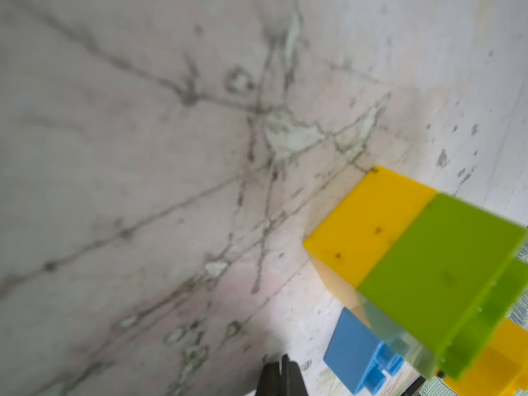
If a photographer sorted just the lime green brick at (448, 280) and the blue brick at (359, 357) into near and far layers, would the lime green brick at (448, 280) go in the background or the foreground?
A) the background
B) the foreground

B

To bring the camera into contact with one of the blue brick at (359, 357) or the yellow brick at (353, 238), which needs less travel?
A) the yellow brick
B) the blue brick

A

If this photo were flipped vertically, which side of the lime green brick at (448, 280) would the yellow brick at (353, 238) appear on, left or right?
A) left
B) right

A

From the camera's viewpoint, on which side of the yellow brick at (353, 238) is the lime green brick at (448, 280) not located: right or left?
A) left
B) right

A

